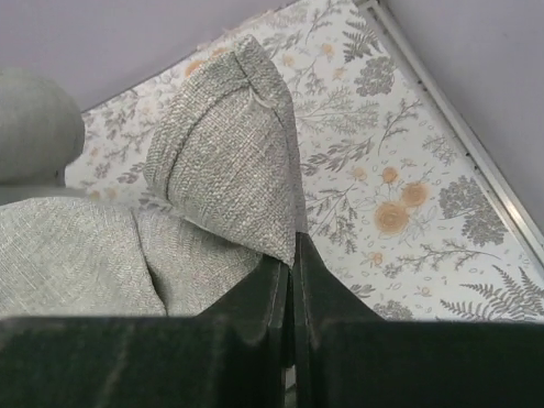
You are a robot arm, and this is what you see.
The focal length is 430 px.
Query: What distance separates point (332, 103) from the camera? Tell me briefly.
Result: It's roughly 22.8in from the lens.
Query: What's the spatial distance between point (522, 84) and point (525, 84)? Tell me briefly.
Result: I get 0.2in.
Query: What's the length of the vector from point (7, 64) to point (436, 45)? Tell me briefly.
Result: About 21.9in.
Query: Measure the straight-line distance from point (102, 261) to point (332, 103). Tell me briefly.
Result: Just about 17.3in.
Query: Which sits in front relative to the camera, point (436, 45) or point (102, 261)? Tell me briefly.
Result: Point (102, 261), it seems.
Query: Looking at this photo, what's the depth of point (526, 262)? Tell me briefly.
Result: It's roughly 18.5in from the lens.
